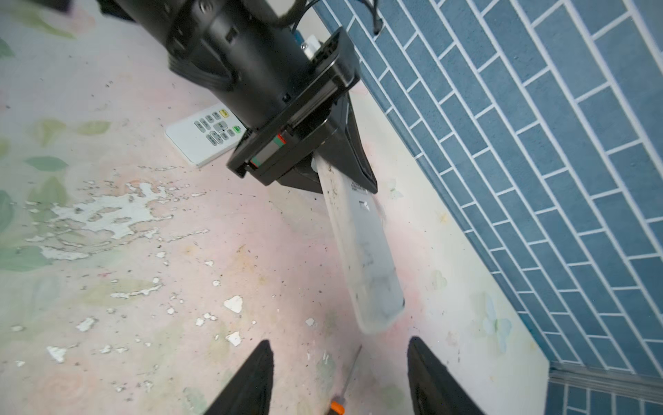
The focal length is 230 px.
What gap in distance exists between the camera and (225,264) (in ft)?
0.94

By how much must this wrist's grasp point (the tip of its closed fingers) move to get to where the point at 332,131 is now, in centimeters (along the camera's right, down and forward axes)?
(-0.1, -9.7, 4.1)

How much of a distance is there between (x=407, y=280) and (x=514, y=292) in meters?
0.36

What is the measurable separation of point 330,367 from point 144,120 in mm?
377

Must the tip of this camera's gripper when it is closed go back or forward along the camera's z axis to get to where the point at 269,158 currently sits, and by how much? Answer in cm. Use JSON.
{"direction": "forward", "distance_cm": 6.2}

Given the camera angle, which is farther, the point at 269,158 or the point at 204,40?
the point at 269,158

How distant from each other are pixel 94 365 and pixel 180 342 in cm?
6.5

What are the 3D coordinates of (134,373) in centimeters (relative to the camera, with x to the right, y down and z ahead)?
(-19.3, 13.9, 22.2)

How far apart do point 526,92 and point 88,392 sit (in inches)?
25.87

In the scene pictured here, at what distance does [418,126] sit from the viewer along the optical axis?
0.54 meters

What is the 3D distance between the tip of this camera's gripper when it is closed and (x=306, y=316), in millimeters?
240

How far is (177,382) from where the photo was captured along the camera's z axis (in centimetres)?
23.5

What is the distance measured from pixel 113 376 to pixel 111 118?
25.5cm

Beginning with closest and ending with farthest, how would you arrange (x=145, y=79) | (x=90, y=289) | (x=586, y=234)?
(x=90, y=289) < (x=145, y=79) < (x=586, y=234)

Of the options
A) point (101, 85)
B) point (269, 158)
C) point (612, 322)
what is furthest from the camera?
point (612, 322)

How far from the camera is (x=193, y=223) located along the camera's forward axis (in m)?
0.28

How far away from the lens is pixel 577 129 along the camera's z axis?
372 millimetres

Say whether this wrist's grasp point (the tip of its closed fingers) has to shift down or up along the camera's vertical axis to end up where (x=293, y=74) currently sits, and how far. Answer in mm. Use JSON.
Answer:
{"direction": "up", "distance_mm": 124}

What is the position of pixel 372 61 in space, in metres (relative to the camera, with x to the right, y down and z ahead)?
(0.079, -0.328, 0.527)

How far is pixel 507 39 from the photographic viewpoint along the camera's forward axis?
1.222 feet

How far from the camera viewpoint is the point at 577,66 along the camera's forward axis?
0.34m

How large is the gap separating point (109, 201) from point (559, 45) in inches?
24.13

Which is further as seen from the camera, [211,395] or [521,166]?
[521,166]

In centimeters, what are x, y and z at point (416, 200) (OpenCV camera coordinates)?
(17.2, -3.3, 50.6)

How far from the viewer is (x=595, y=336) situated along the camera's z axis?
20.30 inches

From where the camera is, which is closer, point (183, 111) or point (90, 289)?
point (90, 289)

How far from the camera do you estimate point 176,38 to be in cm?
11.2
